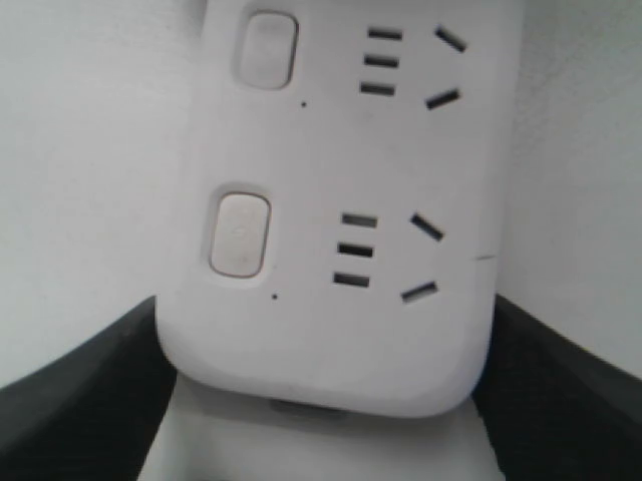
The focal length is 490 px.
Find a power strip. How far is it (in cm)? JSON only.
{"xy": [331, 261], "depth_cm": 9.8}
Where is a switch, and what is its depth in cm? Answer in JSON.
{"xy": [244, 212], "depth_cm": 10.0}
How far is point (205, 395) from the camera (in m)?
0.126
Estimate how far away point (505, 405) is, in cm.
10.2
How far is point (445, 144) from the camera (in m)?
0.102
